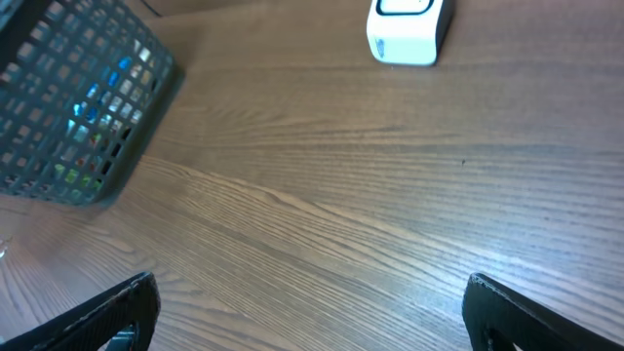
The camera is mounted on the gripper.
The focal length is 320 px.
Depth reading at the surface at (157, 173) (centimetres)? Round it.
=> 59 cm.
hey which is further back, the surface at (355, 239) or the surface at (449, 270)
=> The surface at (355, 239).
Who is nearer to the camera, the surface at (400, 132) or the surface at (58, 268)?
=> The surface at (400, 132).
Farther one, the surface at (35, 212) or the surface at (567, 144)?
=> The surface at (35, 212).
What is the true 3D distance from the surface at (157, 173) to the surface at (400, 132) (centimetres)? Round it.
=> 45 cm.
